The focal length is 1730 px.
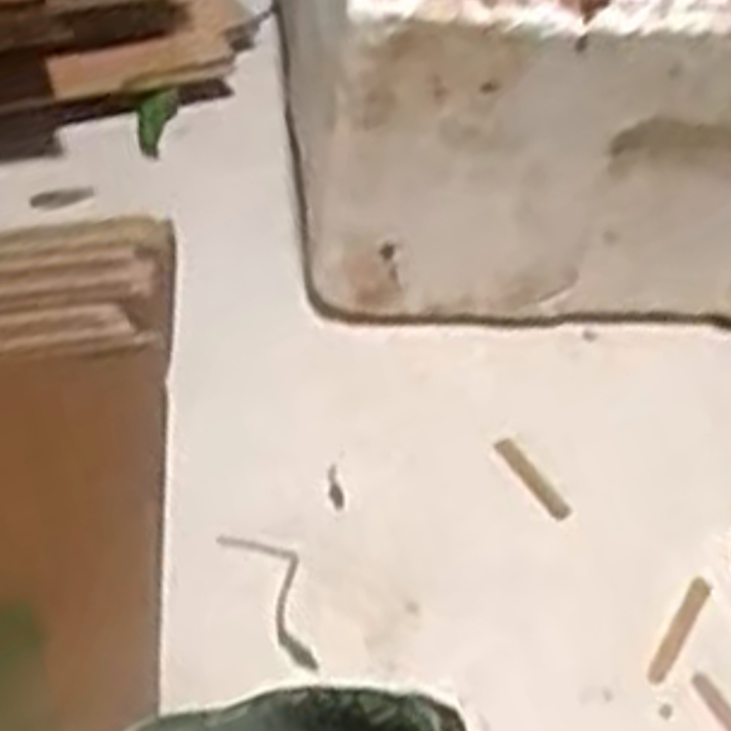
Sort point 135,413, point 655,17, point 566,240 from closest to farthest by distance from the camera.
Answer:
point 135,413
point 655,17
point 566,240

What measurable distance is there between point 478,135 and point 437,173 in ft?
0.119

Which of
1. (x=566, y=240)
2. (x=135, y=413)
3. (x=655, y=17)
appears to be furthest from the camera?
(x=566, y=240)

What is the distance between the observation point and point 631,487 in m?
1.062

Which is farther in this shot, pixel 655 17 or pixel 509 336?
pixel 509 336

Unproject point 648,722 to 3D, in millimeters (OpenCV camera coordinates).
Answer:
(151, 190, 946)

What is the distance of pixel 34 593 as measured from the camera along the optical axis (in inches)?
27.41

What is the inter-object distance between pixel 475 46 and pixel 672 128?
14.1 centimetres

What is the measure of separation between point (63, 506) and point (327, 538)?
13.96 inches

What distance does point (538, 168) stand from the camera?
3.488 ft

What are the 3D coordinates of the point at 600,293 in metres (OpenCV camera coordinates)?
(0.154, -0.048, 1.148)

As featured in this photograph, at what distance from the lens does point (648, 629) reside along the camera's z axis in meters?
0.986

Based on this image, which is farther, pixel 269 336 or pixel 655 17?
pixel 269 336

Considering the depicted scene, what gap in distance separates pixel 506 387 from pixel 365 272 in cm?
11.6

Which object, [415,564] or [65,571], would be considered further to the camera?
[415,564]

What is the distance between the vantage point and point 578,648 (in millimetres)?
971

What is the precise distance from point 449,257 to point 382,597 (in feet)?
0.791

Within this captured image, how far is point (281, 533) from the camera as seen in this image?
1006mm

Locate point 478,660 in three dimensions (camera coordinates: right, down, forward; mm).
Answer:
(61, 159, 953)

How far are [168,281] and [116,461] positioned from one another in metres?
0.074

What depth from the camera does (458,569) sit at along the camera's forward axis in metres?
1.003

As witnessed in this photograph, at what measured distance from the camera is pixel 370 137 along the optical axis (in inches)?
40.42

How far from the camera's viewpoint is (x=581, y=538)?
3.405 feet
